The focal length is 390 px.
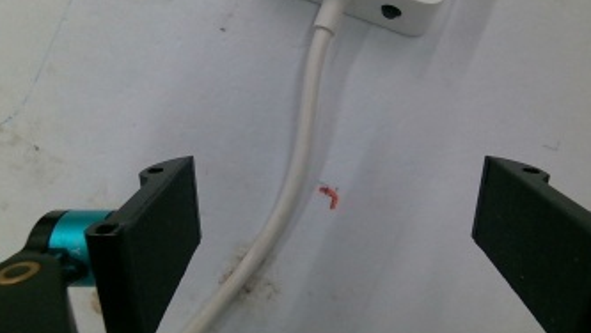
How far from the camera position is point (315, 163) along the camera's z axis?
177 mm

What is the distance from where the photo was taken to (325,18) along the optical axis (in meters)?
0.167

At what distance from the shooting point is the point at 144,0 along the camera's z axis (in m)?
0.189

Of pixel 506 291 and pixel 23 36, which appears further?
pixel 23 36

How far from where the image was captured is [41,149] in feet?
0.606

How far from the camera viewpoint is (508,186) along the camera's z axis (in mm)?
93

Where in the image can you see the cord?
(297, 183)

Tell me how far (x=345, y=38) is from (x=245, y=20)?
0.048m

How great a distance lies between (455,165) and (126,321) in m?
0.148

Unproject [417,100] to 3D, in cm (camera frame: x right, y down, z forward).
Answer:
(5.6, -3.1, 17.7)

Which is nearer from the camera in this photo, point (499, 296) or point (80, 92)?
point (499, 296)

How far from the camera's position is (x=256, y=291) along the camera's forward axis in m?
0.172

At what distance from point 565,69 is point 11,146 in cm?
26.2

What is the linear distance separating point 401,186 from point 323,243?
4.4 cm

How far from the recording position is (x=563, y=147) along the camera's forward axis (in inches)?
6.73

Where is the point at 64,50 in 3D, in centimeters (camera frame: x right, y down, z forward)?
(-11.2, -5.6, 18.9)

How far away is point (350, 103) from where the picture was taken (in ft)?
0.585
